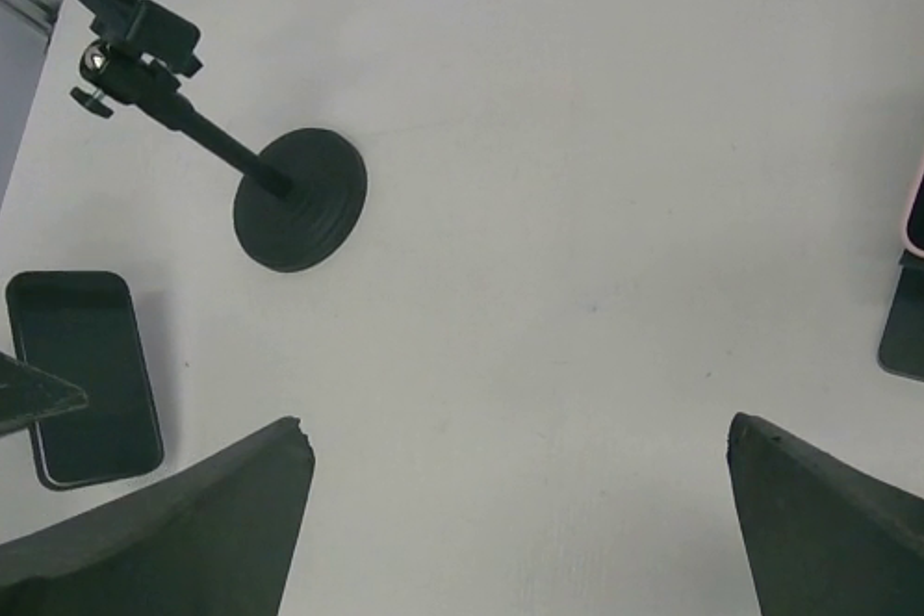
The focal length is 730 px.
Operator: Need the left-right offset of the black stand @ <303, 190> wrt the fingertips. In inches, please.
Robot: left 6.3
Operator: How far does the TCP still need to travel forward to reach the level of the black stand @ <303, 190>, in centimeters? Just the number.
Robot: 33.8
